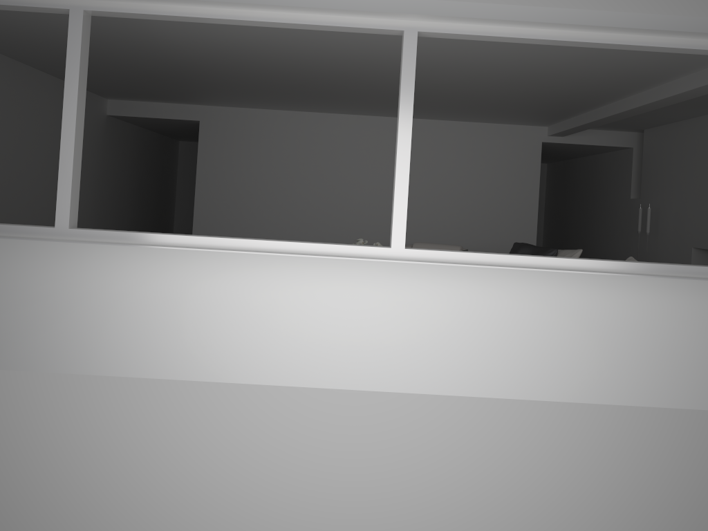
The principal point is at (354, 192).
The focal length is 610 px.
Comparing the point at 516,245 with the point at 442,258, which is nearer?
the point at 442,258

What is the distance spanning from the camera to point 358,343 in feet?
12.6

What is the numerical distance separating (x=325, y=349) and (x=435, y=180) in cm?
571

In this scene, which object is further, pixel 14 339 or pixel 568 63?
pixel 568 63

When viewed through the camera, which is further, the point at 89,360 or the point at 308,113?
the point at 308,113

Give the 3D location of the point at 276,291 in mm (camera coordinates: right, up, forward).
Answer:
(-486, -625, 3841)

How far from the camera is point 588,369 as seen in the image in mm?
3860

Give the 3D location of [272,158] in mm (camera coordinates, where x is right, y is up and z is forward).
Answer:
(-1240, 511, 9215)

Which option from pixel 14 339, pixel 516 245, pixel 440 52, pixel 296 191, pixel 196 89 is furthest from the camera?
pixel 296 191

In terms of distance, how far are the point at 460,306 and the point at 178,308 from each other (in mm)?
1780

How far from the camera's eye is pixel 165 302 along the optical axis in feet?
12.6

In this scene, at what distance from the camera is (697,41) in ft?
11.7

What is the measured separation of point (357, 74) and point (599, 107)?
3.13 meters

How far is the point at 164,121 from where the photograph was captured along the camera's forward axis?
9.57m

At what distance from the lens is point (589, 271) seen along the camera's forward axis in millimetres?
3474

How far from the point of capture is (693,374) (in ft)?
12.7

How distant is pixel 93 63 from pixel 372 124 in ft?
13.4

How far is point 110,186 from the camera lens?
9.50m

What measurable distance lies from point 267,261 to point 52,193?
16.4 feet

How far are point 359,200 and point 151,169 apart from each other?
178 inches

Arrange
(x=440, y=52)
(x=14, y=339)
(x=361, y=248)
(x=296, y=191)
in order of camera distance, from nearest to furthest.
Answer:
(x=361, y=248), (x=14, y=339), (x=440, y=52), (x=296, y=191)

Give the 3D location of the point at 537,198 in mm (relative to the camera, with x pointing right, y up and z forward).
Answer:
(2792, -86, 9260)

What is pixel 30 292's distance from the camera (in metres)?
3.82
